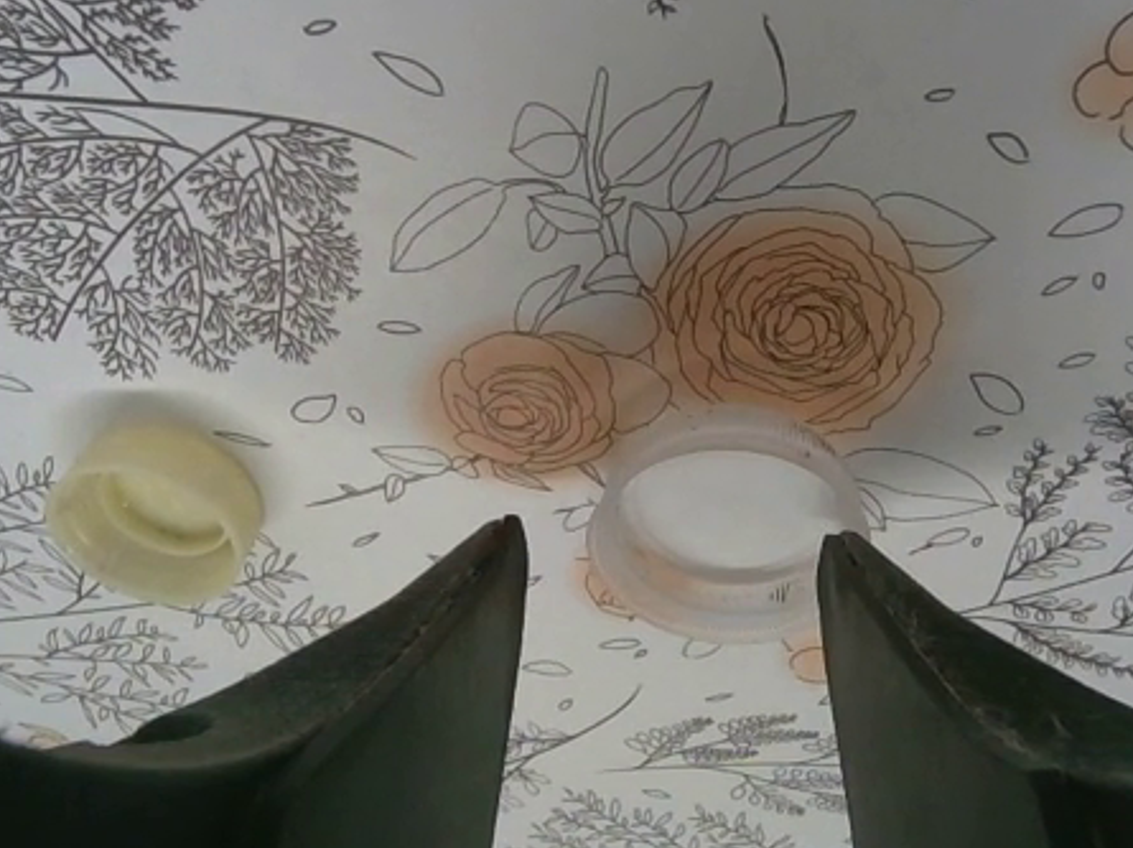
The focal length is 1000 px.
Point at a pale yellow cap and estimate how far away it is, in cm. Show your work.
Location: (159, 513)
Endpoints: (79, 457), (238, 571)
Apparent span = sqrt((238 - 79)^2 + (571 - 457)^2) = 196 px
Actual span ≈ 3.0 cm
Depth = focal length * actual span / apparent span = 1000 * 3.0 / 196 = 15.3 cm
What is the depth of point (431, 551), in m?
0.171
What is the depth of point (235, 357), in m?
0.149
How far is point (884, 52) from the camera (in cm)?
11.4
